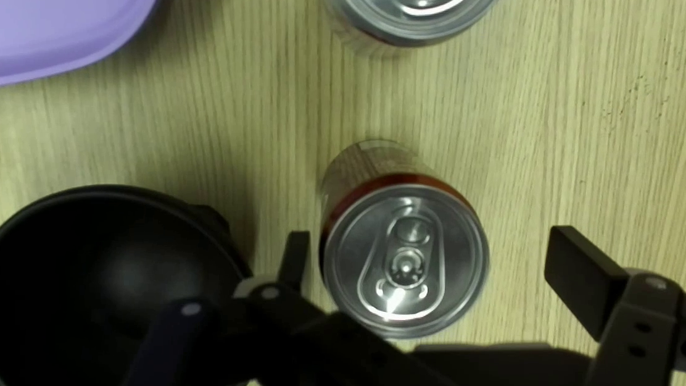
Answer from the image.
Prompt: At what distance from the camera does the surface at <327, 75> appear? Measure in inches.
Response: I'd estimate 9.1 in.

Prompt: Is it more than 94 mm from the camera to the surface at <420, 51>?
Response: Yes

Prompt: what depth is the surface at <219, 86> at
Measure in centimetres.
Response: Depth: 23.0 cm.

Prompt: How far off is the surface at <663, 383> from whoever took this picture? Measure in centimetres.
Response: Somewhere near 7.4 cm.

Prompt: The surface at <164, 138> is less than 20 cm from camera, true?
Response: No

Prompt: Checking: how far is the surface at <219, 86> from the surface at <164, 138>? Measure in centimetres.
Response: Straight line: 4.0 cm.

